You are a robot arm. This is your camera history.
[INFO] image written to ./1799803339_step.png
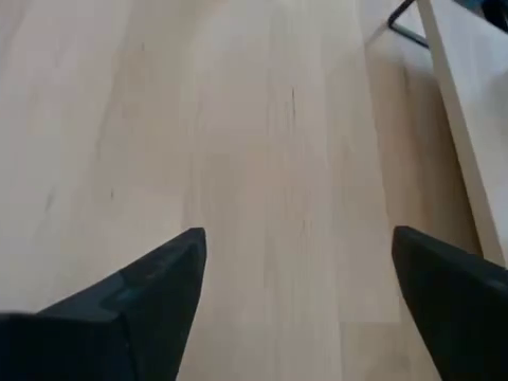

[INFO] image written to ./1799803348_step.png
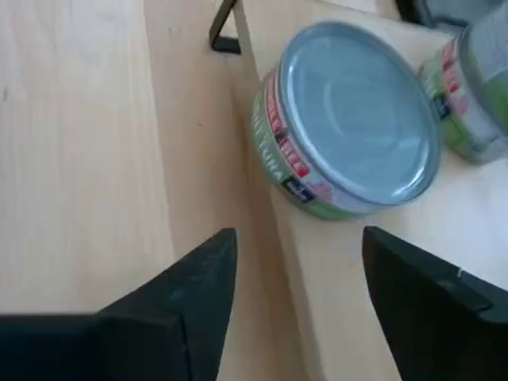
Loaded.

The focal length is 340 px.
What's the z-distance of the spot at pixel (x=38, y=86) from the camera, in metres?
About 0.164 metres

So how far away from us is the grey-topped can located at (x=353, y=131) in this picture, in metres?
About 0.137 metres

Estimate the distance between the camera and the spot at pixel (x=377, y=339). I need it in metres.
About 0.149 metres

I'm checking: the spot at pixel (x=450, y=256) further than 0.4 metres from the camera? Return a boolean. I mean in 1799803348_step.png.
False

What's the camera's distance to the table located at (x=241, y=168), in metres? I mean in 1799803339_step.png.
About 0.198 metres

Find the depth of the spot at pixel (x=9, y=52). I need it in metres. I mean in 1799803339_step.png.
About 0.168 metres

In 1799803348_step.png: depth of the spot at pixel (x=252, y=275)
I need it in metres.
About 0.178 metres

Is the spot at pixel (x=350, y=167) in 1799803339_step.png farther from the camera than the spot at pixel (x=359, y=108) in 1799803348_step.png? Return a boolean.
True

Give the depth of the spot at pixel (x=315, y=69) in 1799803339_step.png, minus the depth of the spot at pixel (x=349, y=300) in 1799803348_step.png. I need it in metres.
0.116 metres

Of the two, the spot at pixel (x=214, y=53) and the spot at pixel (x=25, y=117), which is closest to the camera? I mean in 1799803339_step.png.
The spot at pixel (x=25, y=117)

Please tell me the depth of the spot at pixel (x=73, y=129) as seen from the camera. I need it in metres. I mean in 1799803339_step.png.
About 0.166 metres

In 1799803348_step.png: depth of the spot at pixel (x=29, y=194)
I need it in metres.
About 0.148 metres

